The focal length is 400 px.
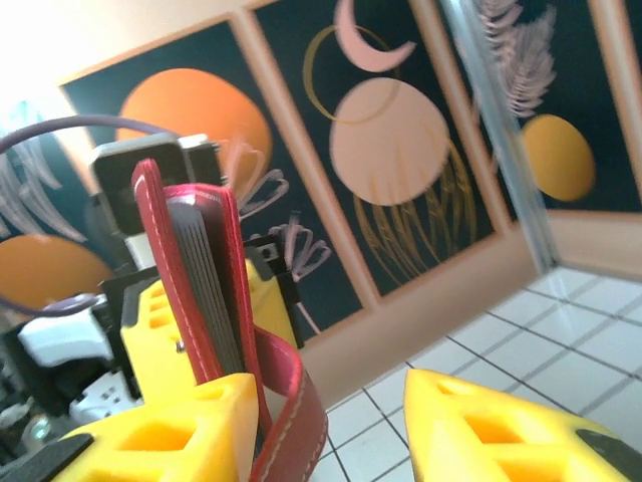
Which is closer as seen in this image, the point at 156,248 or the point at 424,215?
the point at 156,248

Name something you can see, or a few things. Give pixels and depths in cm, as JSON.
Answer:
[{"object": "card holder", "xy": [152, 215], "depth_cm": 9.2}, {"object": "credit cards", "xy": [205, 291], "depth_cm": 10.2}]

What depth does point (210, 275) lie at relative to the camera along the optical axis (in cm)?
10.3

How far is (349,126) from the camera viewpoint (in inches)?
30.69

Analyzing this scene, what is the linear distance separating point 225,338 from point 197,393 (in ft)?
0.086

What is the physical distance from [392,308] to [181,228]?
2.579ft

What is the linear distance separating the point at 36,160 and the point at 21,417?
0.770 meters

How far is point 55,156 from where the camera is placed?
657 millimetres

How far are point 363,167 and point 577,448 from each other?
76.6 cm

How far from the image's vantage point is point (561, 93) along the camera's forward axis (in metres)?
0.710

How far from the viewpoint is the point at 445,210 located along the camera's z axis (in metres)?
0.856

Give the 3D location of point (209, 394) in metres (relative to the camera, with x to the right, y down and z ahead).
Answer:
(-0.023, 0.030, 0.080)

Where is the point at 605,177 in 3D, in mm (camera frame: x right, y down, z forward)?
(512, -122, 706)

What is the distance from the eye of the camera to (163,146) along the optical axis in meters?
0.188

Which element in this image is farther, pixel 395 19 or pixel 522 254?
pixel 522 254

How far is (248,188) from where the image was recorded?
0.742 metres

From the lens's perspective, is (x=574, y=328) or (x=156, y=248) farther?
(x=574, y=328)

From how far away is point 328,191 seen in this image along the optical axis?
0.785 metres
